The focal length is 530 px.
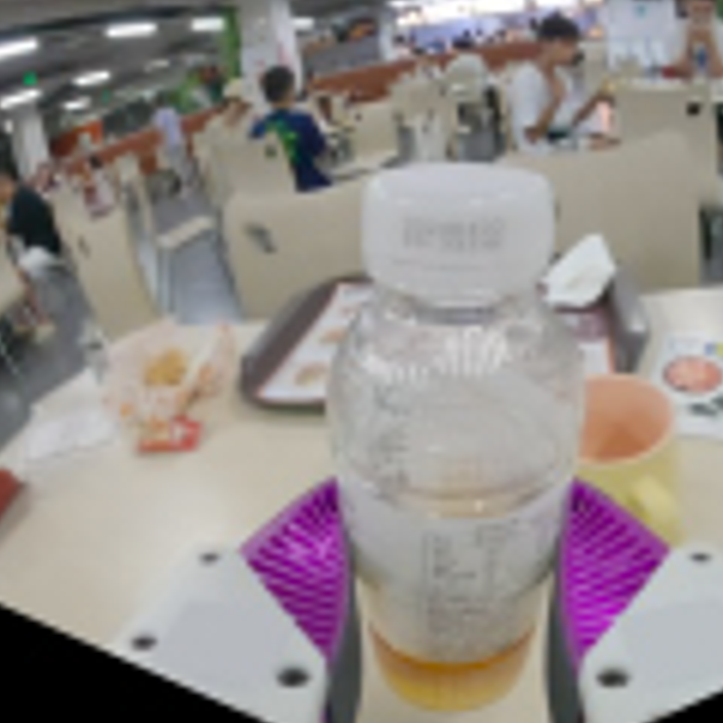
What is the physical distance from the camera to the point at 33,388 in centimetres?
270.0

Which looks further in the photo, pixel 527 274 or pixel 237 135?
pixel 237 135

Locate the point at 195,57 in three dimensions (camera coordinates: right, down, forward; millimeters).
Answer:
(-2865, -4618, 7082)

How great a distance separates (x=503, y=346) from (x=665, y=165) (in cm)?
83.2

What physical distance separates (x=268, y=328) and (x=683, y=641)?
24.38 inches

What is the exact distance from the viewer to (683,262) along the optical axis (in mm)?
760

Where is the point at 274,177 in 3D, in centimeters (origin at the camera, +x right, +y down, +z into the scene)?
(-41.5, -80.6, 225.6)

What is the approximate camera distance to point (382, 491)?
0.330 ft

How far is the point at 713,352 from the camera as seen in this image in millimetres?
421

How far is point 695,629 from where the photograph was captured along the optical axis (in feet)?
0.227

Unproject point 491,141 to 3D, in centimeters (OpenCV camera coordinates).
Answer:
(114.1, -198.5, 437.6)

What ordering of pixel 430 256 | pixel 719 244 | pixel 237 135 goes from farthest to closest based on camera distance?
pixel 237 135
pixel 719 244
pixel 430 256

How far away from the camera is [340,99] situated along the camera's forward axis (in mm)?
5004

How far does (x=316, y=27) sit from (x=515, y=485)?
8850 mm

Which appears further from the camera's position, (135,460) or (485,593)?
(135,460)

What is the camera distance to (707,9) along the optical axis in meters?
1.710

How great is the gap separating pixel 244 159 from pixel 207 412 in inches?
78.85

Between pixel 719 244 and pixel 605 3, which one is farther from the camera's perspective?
pixel 605 3

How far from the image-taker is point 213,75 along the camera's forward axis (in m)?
7.161

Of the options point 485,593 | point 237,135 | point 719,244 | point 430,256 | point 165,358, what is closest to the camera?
point 430,256

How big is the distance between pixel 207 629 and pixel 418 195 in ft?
0.277

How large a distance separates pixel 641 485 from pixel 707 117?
1673mm

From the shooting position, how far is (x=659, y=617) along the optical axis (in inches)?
2.95
